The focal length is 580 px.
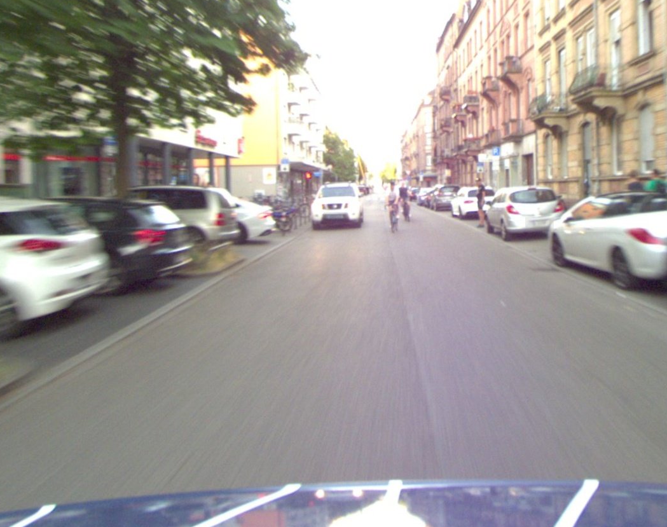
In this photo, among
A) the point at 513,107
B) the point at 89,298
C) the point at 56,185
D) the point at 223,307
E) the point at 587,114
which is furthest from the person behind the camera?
the point at 513,107

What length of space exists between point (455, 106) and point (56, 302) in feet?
161

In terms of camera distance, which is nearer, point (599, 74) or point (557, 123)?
point (599, 74)

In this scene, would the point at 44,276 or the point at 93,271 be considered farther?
the point at 93,271

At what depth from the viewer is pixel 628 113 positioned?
17.6 m

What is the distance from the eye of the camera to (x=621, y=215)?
29.3ft

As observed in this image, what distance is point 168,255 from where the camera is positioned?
29.9ft

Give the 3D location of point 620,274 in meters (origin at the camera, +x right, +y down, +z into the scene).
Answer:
(4.23, 0.15, 8.13)

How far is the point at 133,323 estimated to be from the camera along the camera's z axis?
7881mm

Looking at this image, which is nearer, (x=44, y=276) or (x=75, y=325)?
(x=44, y=276)

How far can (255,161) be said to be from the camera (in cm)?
4801

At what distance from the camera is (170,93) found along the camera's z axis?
1369 centimetres

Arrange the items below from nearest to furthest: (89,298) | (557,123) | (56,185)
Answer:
(89,298) < (56,185) < (557,123)

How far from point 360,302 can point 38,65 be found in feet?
16.3

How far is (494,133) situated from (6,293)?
3446 centimetres

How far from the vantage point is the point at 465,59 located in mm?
50880

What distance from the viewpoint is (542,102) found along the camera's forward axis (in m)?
23.8

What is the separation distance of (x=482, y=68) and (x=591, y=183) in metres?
24.6

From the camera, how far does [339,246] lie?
16592 millimetres

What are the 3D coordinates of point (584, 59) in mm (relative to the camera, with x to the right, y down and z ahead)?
(9985, -8019, 21068)

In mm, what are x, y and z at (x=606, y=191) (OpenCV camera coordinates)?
(9958, -2606, 19818)

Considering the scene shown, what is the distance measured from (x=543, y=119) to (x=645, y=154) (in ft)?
23.7

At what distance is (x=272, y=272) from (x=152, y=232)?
11.4ft
